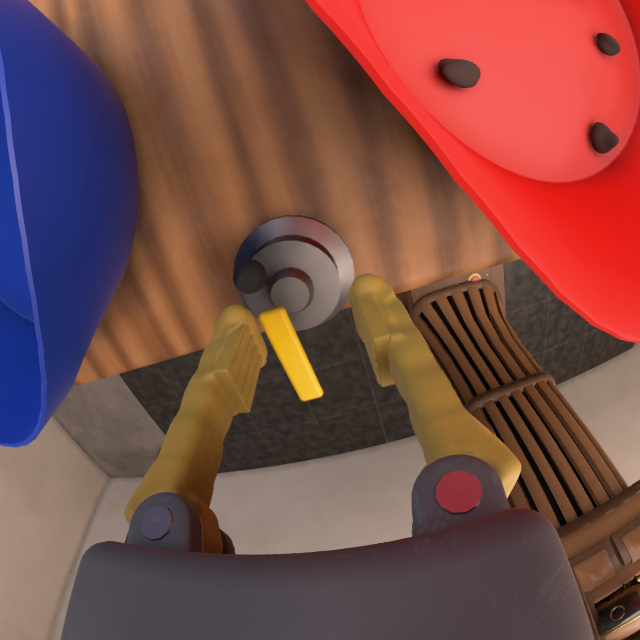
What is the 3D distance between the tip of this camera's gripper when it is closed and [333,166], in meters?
0.146

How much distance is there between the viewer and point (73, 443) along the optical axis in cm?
165.3

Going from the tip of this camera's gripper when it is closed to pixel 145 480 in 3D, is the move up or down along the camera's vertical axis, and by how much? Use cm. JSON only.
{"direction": "down", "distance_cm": 4.2}

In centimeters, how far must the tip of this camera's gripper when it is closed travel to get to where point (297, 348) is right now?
5.0

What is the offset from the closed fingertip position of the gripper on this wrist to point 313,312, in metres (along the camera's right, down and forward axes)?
(0.001, -0.006, 0.111)

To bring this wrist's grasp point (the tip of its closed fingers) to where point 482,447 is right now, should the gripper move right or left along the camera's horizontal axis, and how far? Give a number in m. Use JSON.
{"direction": "right", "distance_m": 0.040}

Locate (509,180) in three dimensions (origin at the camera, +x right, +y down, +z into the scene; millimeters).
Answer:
(134, -99, 184)

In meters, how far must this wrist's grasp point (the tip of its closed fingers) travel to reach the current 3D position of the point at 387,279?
0.151

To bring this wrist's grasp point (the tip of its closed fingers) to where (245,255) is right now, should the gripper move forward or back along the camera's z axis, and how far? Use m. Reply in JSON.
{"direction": "forward", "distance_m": 0.109}

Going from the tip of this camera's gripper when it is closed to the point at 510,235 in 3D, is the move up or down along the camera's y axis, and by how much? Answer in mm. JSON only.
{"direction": "up", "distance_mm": 25}

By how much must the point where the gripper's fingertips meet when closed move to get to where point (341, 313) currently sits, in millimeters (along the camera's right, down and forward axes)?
(87, -25, 1072)

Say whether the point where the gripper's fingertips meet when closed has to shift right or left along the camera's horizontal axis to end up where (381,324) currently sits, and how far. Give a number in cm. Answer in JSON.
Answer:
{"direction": "right", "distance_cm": 2.6}

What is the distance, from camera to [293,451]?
1601 millimetres

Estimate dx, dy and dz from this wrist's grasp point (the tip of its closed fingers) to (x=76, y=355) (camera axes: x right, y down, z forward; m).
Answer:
(-0.138, 0.021, 0.015)

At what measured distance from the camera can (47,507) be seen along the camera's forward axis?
122.5cm

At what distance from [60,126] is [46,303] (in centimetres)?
8.1

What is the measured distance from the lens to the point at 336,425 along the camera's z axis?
4.935ft

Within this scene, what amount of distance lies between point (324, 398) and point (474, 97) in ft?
4.400

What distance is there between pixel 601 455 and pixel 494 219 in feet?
2.204

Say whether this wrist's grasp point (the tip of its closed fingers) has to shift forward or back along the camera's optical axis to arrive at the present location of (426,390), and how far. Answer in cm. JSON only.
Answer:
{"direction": "back", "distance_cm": 6.0}
